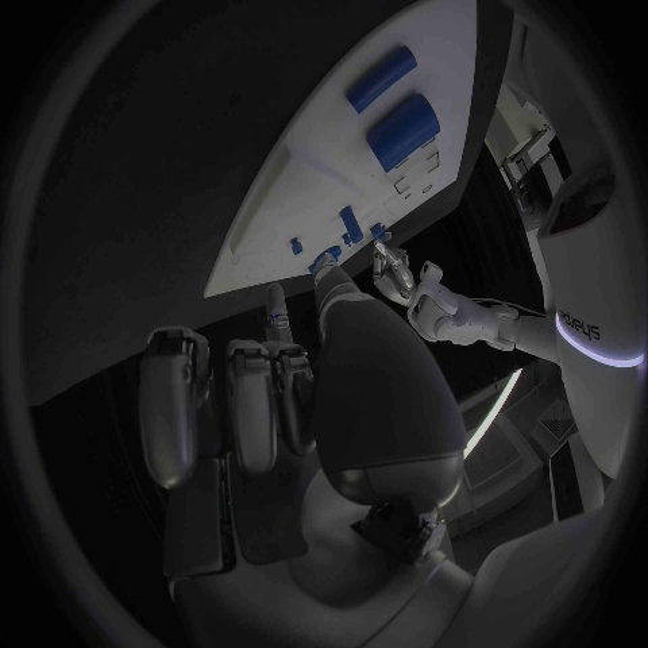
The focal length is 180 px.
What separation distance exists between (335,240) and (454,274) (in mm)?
1340

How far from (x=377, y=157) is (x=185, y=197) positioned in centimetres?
15.9

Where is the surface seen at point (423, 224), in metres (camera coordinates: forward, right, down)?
(0.566, 0.380, -0.289)

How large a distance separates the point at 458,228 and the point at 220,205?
156.9 centimetres

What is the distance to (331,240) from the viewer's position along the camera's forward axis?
0.309m

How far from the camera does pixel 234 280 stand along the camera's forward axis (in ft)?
0.843

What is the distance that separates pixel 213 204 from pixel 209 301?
190mm

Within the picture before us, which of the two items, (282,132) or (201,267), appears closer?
(282,132)

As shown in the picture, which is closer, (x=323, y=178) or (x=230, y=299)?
(x=323, y=178)

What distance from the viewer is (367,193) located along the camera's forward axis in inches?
8.87

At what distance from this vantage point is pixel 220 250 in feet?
0.607

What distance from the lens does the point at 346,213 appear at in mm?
208

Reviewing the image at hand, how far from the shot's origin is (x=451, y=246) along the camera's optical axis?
1.144 meters

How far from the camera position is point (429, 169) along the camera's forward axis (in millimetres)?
182

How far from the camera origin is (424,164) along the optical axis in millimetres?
169

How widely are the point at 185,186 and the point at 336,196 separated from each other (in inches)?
5.74

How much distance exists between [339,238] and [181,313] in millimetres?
298

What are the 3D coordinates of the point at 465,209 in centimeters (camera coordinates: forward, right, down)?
(100.4, 109.7, -68.4)

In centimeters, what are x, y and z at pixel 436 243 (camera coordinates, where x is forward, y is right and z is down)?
(119.9, 91.9, -49.9)

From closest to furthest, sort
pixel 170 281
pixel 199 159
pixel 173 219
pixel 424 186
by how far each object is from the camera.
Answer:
1. pixel 199 159
2. pixel 173 219
3. pixel 170 281
4. pixel 424 186

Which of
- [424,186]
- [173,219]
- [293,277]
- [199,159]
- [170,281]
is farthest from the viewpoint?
[293,277]

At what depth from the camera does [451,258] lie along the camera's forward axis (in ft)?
3.811

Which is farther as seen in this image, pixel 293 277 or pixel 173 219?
pixel 293 277
